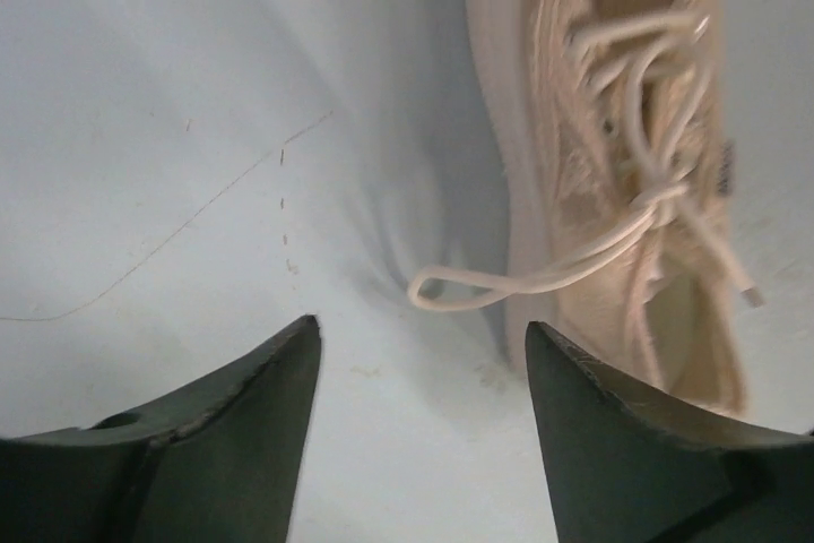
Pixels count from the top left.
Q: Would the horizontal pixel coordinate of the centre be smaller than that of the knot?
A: yes
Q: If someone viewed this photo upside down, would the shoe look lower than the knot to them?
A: yes
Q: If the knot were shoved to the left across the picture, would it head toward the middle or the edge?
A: the middle
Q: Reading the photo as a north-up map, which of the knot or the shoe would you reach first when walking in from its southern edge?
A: the knot
